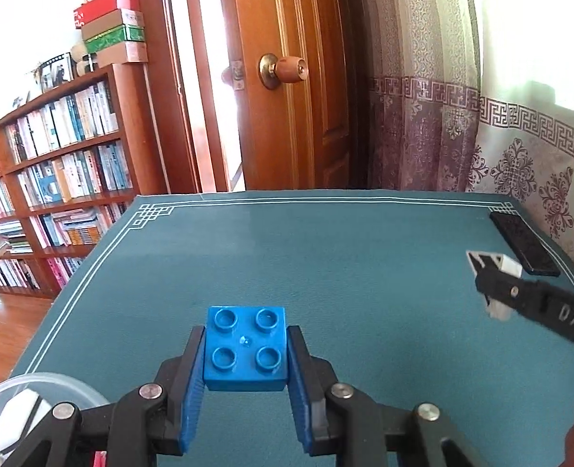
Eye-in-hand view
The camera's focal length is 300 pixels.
Compared with the point at (19, 207), is the point at (452, 300) closer to the camera?
Answer:
yes
depth of the point at (212, 185)
Answer:
1.437m
From where this photo was taken, how far away is the point at (195, 448)?
Answer:
0.163m
Straight-line distance, the point at (452, 300) to the point at (376, 312)?
Answer:
0.095m
How much distance separates the camera from the point at (376, 312)?
Answer:
0.276m
Who's closer to the camera, the point at (74, 58) or the point at (456, 116)?
Answer:
the point at (456, 116)
